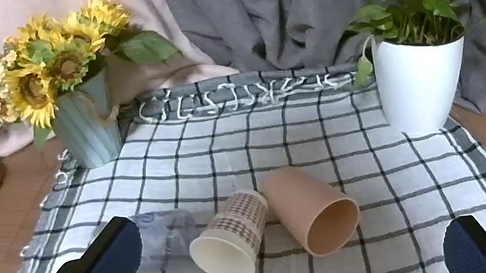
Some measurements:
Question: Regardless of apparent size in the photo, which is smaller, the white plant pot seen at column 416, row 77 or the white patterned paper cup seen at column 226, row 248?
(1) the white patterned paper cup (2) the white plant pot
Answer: (1) the white patterned paper cup

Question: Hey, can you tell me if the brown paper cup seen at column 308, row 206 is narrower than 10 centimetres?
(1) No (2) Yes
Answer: (2) Yes

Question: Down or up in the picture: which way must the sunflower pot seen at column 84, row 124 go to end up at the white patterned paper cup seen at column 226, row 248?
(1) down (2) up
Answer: (1) down

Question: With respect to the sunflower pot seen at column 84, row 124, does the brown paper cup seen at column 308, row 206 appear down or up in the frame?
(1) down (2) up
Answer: (1) down

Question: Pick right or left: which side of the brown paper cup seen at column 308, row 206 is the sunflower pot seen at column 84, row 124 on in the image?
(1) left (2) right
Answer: (1) left

